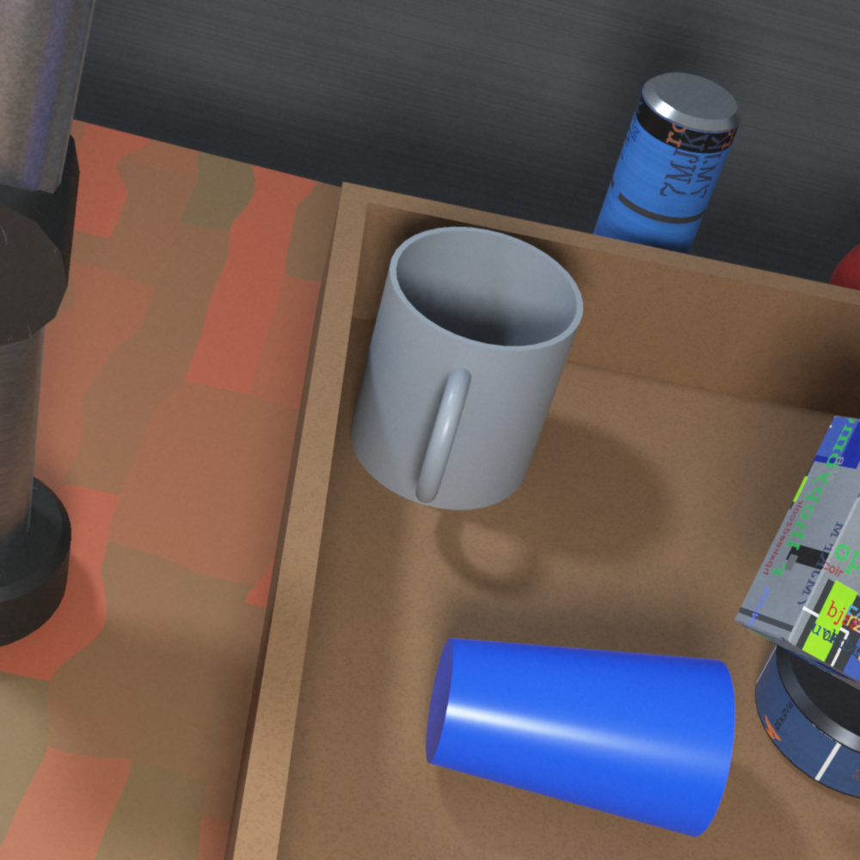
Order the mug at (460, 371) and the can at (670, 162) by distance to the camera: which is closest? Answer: The mug
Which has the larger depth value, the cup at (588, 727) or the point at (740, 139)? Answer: The point at (740, 139)
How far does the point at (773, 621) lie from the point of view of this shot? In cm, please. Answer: 60.0 cm
